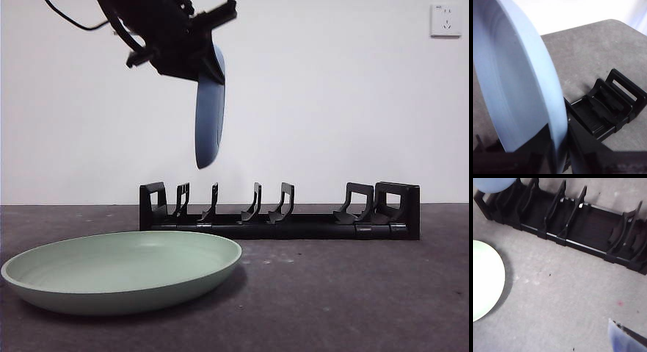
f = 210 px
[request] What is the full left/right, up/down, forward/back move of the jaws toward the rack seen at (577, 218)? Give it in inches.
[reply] 3.2 inches right; 1.6 inches up; 15.8 inches forward.
